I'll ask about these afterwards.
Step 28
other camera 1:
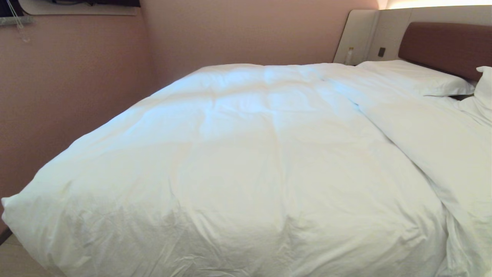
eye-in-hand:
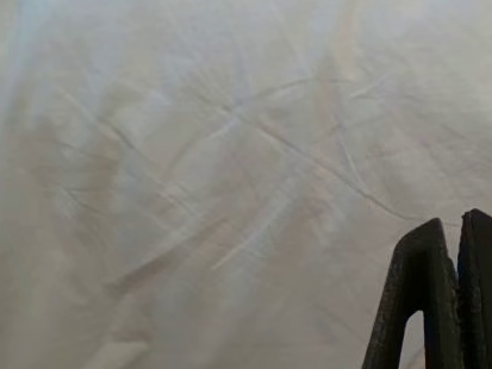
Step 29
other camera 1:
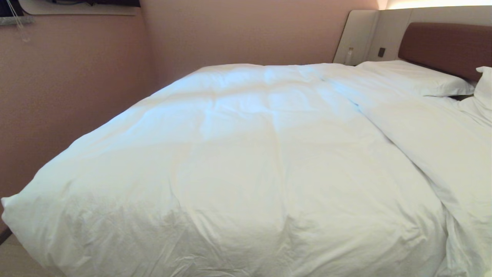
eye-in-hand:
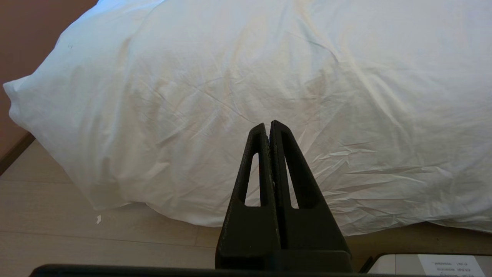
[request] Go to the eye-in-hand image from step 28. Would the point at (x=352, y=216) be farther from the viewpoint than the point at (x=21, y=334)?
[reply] No
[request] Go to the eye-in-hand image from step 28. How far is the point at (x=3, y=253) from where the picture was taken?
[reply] Roughly 19.9 inches
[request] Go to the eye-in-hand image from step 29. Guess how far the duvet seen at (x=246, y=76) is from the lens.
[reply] Roughly 16.2 inches
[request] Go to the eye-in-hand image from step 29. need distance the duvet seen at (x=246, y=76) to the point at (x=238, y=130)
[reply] Roughly 3.6 inches
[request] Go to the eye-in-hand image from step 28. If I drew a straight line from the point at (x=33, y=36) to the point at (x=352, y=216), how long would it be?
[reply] Roughly 8.2 inches
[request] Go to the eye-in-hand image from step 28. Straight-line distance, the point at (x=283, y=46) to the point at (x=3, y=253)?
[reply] Roughly 8.5 inches
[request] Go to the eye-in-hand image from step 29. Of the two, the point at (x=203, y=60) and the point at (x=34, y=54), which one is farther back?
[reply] The point at (x=34, y=54)
